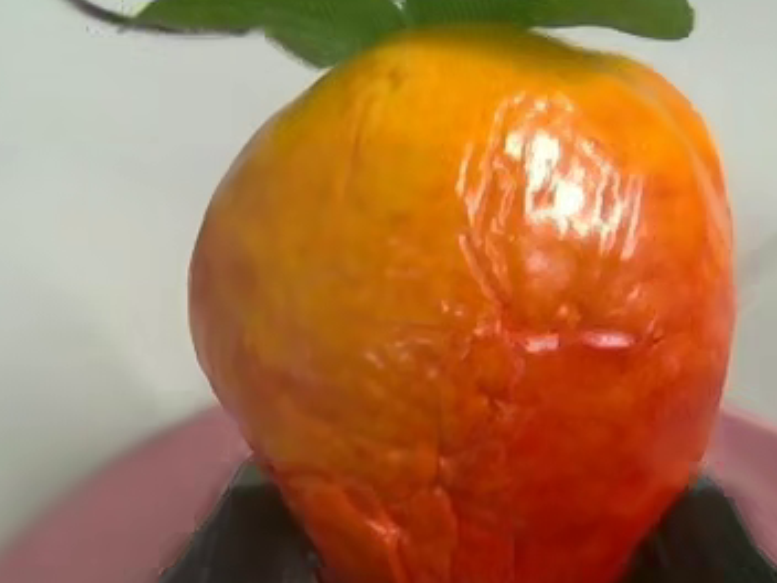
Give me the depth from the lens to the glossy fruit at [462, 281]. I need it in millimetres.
64 mm.

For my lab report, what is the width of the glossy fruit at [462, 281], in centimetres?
4.6 cm.

